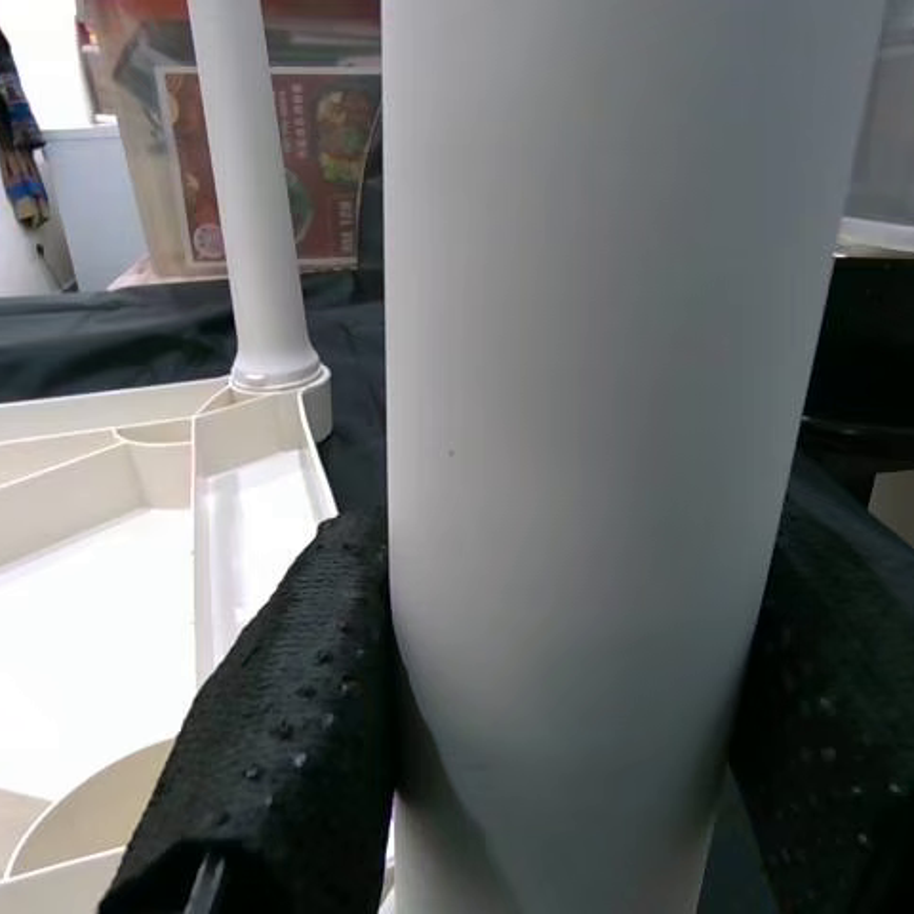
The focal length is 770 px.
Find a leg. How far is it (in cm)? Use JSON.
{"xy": [600, 383], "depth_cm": 5.8}
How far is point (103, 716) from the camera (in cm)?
24.2
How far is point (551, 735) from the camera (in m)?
0.068
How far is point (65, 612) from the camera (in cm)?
29.4
